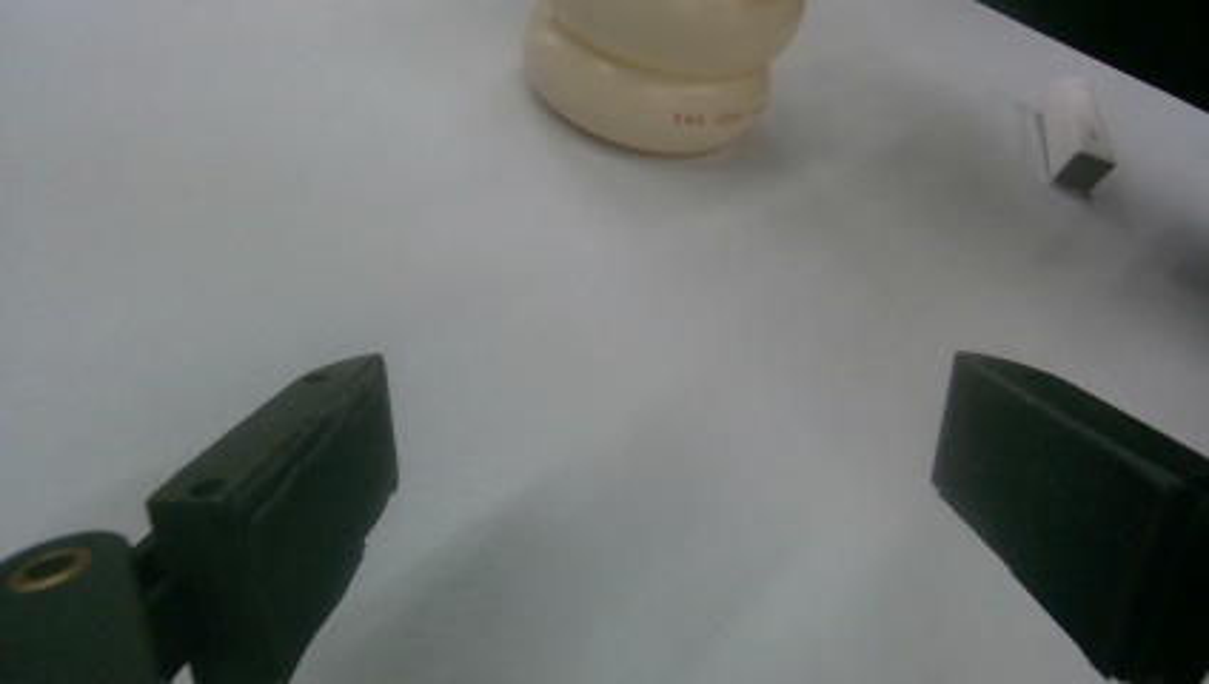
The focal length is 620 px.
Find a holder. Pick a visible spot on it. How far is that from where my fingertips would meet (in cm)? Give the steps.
Where the fingertips would meet: at (657, 383), depth ~ 11.4 cm
Holder: at (657, 86), depth ~ 21.7 cm
Ahead = object depth - fingertip depth = 21.7 - 11.4 = 10.3 cm
Right of the fingertips ~ 0.9 cm
Down from the fingertips ~ -9.7 cm
Total distance = sqrt(ahead**2 + right**2 + down**2) = sqrt(10.3**2 + 0.9**2 + (-9.7)**2) = 14.2 cm
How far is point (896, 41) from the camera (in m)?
0.398
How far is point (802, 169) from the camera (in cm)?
26.3
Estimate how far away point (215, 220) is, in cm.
17.3
